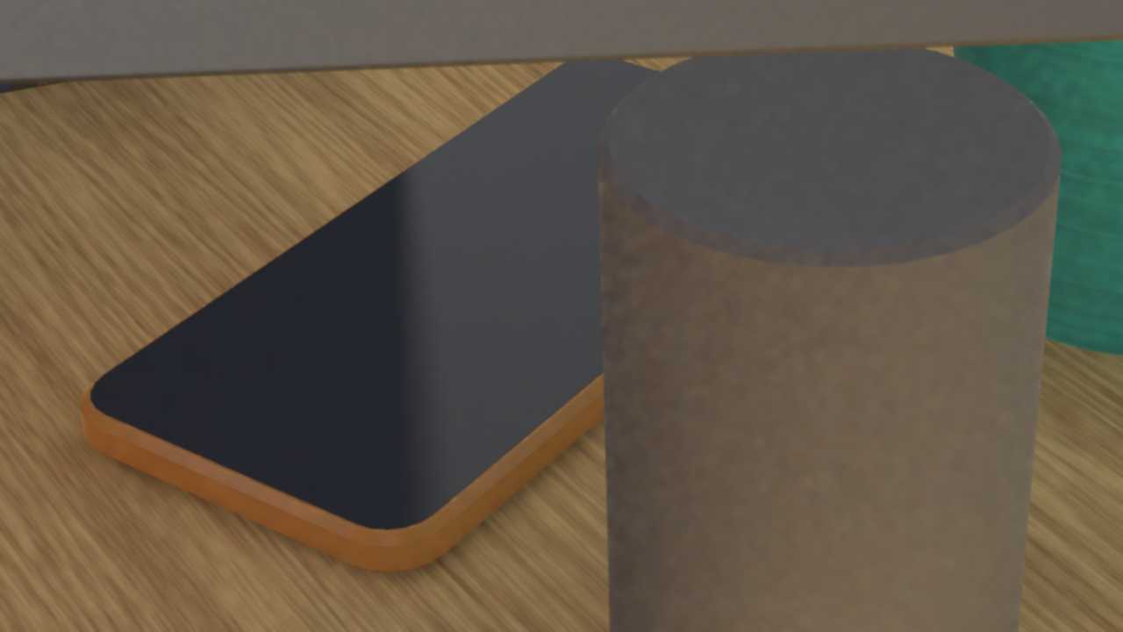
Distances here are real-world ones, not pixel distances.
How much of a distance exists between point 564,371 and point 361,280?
0.154 feet

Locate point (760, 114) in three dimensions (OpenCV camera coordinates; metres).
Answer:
(0.026, -0.026, 0.324)

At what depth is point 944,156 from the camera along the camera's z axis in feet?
1.028

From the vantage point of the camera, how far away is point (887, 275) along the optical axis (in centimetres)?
29.6

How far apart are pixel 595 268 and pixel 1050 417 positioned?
0.277ft

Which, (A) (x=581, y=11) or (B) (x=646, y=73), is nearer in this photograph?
(A) (x=581, y=11)

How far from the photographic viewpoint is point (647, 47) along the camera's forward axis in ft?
0.673

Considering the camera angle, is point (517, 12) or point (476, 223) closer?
point (517, 12)

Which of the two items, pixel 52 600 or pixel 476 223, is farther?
pixel 476 223

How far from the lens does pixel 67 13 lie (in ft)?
0.663

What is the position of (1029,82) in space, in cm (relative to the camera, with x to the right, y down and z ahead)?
(7.6, -3.8, 40.4)

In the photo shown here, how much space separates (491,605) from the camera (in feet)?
1.237

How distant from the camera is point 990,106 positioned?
1.063ft

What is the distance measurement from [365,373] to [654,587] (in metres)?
0.095

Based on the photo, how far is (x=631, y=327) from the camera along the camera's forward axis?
318 millimetres

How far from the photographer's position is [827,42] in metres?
0.205

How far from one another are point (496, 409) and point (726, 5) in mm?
208

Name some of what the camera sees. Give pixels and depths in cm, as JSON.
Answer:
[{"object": "phone", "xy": [396, 345], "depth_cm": 42.3}]
